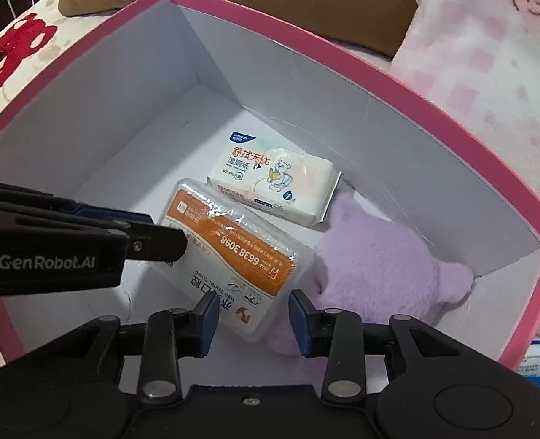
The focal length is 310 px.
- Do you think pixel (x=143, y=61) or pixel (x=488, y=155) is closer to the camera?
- pixel (x=488, y=155)
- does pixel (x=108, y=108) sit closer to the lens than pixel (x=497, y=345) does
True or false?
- false
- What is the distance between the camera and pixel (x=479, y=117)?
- 0.126 m
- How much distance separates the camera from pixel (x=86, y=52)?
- 0.166 m
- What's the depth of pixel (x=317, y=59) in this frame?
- 0.141 m
